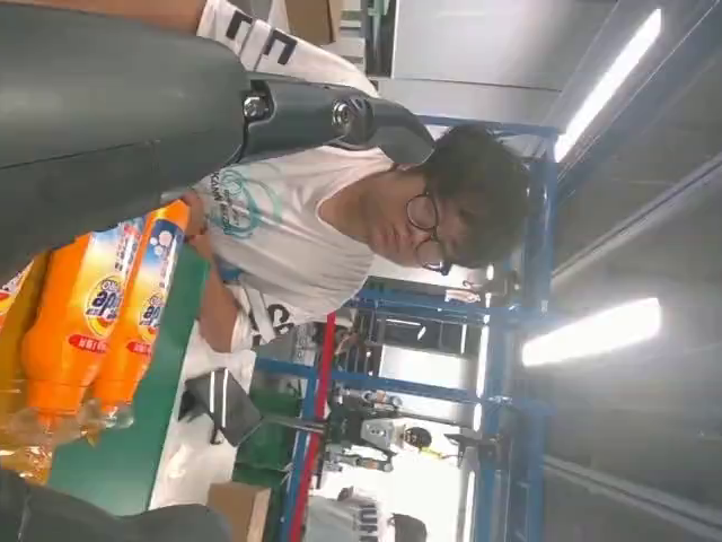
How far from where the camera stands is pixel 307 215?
2.777ft

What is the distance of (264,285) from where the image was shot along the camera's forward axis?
0.942 m

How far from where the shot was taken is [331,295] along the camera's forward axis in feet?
3.111

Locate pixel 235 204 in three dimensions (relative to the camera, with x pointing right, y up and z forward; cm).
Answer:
(-22.8, 11.9, 85.9)

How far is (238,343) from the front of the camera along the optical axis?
36.97 inches

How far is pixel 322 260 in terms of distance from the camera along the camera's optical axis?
35.23 inches

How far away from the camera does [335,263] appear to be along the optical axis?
0.901m

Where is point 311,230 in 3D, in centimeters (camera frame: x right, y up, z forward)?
(-8.9, 7.2, 86.1)

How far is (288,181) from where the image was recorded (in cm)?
82.7

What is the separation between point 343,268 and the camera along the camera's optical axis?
2.980 feet

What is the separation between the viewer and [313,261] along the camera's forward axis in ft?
2.935

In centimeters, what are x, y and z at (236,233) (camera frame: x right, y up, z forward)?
(-23.3, 7.0, 88.5)
